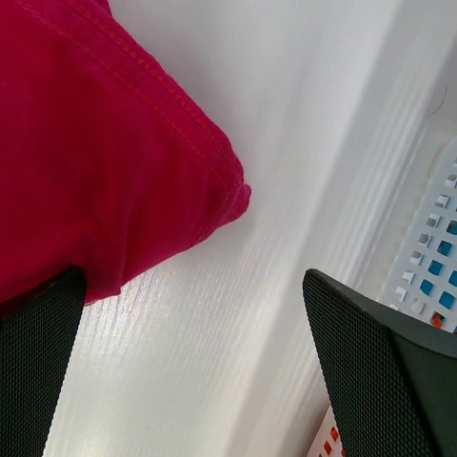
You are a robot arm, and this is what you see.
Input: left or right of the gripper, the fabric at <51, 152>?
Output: Should be left.
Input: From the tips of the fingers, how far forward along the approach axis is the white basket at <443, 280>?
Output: The white basket at <443, 280> is 1.1 cm ahead.
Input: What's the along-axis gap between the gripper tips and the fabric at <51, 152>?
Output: It's 1.9 cm.
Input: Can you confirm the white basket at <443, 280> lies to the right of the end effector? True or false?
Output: true
